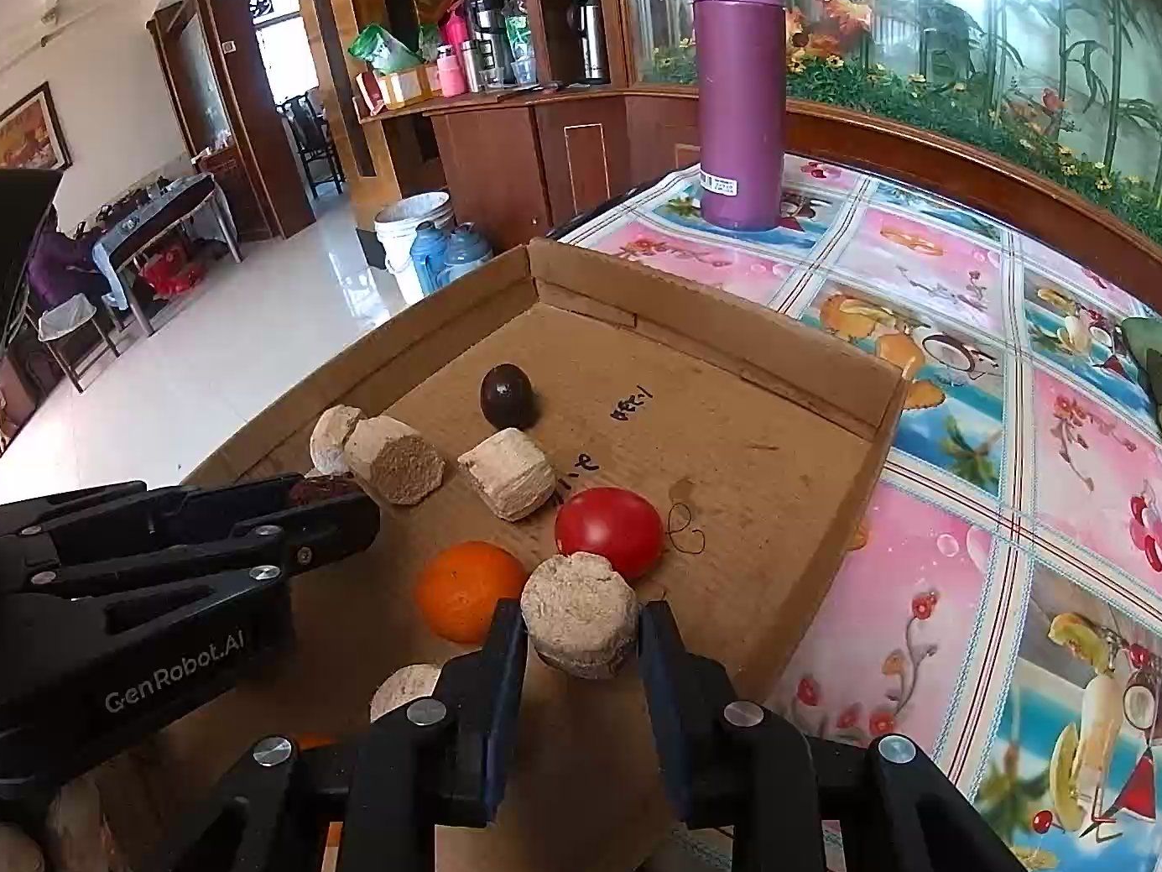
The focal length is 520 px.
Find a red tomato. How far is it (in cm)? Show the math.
Pixel: (610, 523)
Edge pixels: (561, 508), (661, 548)
Size in the image = sqrt((661 - 561)^2 + (548 - 508)^2) = 108 px
True size ≈ 3.2 cm
Depth = focal length * true size / size in the image = 520 * 3.2 / 108 = 15.4 cm
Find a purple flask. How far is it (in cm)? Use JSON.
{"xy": [741, 72], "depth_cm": 24.5}
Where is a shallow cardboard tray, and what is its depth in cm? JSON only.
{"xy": [759, 425], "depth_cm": 19.9}
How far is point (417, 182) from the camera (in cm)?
172.2
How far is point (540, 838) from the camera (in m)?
0.11
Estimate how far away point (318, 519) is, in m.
0.14
